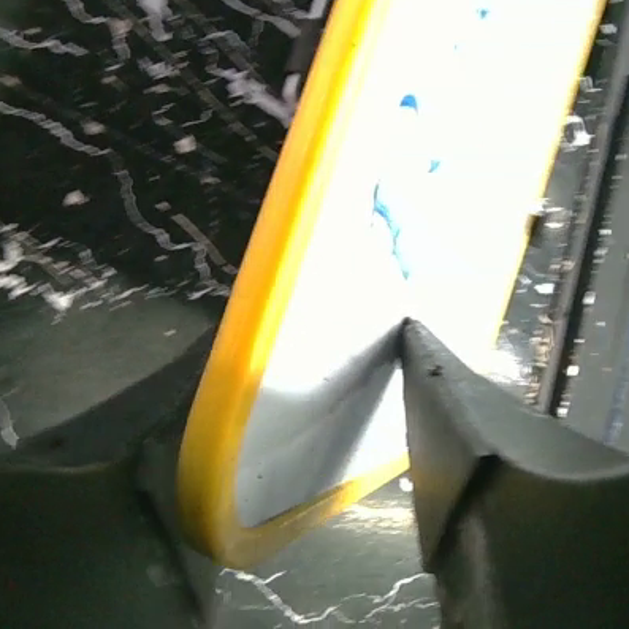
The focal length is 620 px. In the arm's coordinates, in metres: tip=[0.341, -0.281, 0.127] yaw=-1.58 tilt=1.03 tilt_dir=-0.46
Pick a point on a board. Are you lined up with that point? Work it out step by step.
Board: at (412, 173)
Spot straight below the gripper: (320, 334)
Error right in the image ≈ 0.000 m
Error up in the image ≈ 0.036 m
Image right, in the arm's axes = (cos(yaw), sin(yaw)) = (cos(-1.58), sin(-1.58)) = (-0.009, -1.000)
Image up, in the arm's axes = (-sin(yaw), cos(yaw)) = (1.000, -0.009)
Move = error right × image right + error up × image up = 0.000 × (-0.009, -1.000) + 0.036 × (1.000, -0.009) = (0.036, 0.000) m
New position = tip + move = (0.341, -0.281) + (0.036, 0.000) = (0.377, -0.281) m
Distance to move = √(0.036² + 0.000²) = 0.036 m
Lined up (within 0.02 m)? 0.036 ≥ 0.02, so no
